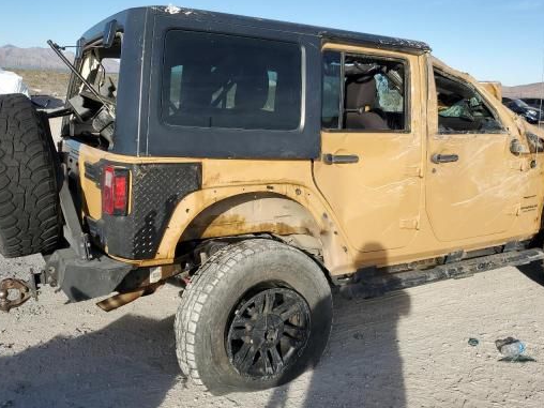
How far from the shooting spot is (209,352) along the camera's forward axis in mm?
2983

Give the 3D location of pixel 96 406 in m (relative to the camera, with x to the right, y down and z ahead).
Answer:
(-1.01, 1.17, 3.09)

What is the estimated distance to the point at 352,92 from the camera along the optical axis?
3789 millimetres

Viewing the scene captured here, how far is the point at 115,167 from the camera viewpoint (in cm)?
275

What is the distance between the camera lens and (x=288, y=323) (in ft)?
11.0

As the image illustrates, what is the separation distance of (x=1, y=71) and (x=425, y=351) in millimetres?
24589

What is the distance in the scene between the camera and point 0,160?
9.50 ft

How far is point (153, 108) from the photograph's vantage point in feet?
9.17

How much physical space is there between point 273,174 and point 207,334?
991 mm

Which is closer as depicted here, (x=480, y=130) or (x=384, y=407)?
(x=384, y=407)

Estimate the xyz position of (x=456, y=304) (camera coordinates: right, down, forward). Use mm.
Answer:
(1662, 906, 4696)

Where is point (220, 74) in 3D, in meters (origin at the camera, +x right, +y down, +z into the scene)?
(-0.29, -0.72, 3.01)

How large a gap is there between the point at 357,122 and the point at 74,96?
2143mm

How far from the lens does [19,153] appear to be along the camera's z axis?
9.58ft

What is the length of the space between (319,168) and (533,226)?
93.6 inches

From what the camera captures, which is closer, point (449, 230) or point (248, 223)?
point (248, 223)

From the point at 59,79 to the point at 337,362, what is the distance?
53140mm

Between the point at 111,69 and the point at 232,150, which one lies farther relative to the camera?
the point at 111,69

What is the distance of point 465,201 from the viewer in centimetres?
396

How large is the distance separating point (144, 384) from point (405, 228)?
6.62 feet

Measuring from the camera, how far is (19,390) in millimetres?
3222
